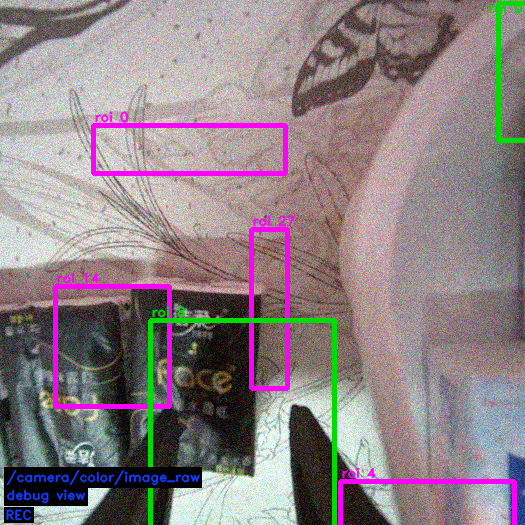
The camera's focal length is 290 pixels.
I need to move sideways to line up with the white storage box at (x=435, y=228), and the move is 74mm to the right.
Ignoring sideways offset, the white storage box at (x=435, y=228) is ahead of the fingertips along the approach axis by 40mm.
